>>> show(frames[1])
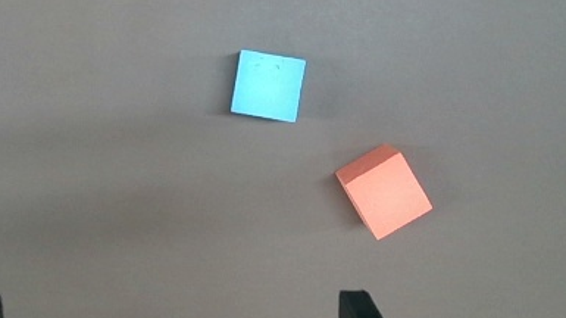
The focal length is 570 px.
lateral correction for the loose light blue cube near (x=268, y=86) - right
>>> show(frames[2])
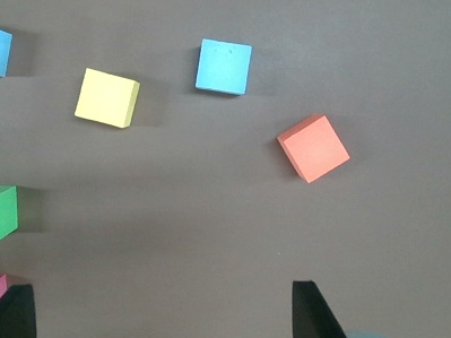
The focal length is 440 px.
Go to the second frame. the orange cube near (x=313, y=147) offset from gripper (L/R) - right by 16.3 centimetres
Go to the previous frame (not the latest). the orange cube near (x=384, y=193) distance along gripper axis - 36.0 centimetres
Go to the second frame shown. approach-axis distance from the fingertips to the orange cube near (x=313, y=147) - 37.3 centimetres
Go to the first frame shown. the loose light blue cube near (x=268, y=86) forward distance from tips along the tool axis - 37.2 centimetres
